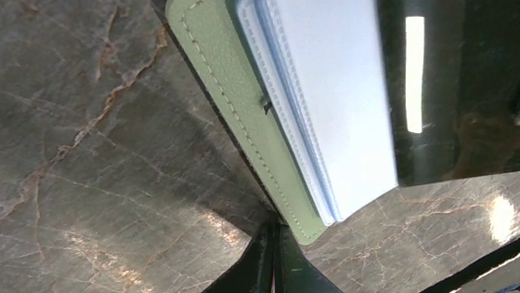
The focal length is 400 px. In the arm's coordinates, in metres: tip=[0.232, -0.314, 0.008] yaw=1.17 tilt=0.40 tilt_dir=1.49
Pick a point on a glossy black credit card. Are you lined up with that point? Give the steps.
Glossy black credit card: at (473, 69)
Where the gripper would land: (271, 229)
Offset right in the image ≈ 0.048 m
Offset up in the image ≈ 0.066 m
Image right, in the arm's axes = (cos(yaw), sin(yaw)) = (cos(1.17), sin(1.17)) = (0.390, 0.921)
Image up, in the arm's axes = (-sin(yaw), cos(yaw)) = (-0.921, 0.390)
Move = offset right × image right + offset up × image up = 0.048 × (0.390, 0.921) + 0.066 × (-0.921, 0.390) = (-0.042, 0.070) m
New position = tip + move = (0.232, -0.314) + (-0.042, 0.070) = (0.190, -0.244) m
Distance to move = √((-0.042)² + 0.070²) = 0.082 m
Lined up (within 0.02 m)? 0.082 ≥ 0.02, so no
